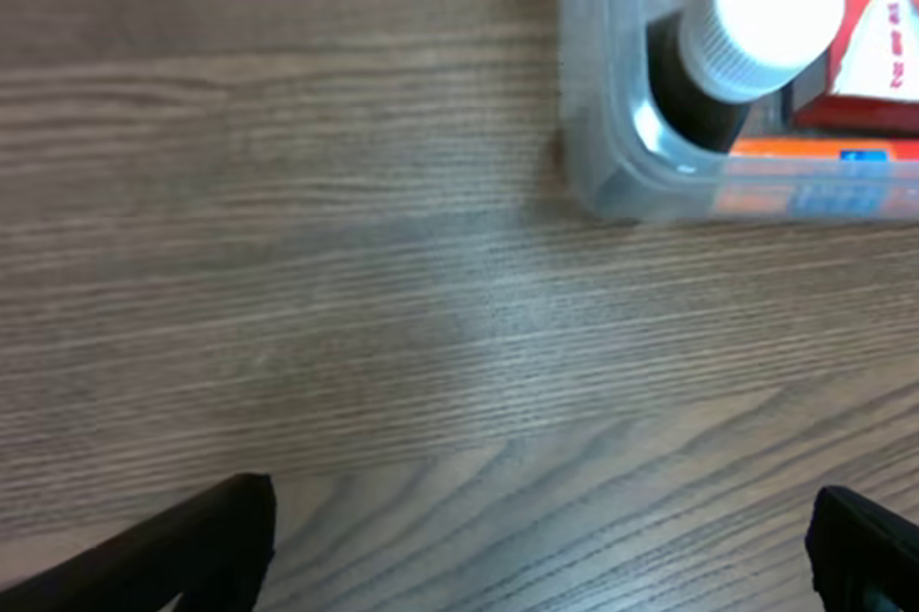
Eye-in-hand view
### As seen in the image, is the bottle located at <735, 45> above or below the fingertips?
above

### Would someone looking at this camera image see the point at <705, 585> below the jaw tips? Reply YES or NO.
YES

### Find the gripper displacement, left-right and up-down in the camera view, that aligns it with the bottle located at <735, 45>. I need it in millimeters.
42 millimeters to the right; 70 millimeters up

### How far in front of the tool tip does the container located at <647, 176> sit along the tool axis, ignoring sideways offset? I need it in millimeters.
67 millimeters

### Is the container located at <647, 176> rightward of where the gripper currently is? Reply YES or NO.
YES

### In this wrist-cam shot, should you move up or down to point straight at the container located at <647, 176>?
up

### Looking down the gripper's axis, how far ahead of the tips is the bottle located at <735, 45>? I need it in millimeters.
59 millimeters

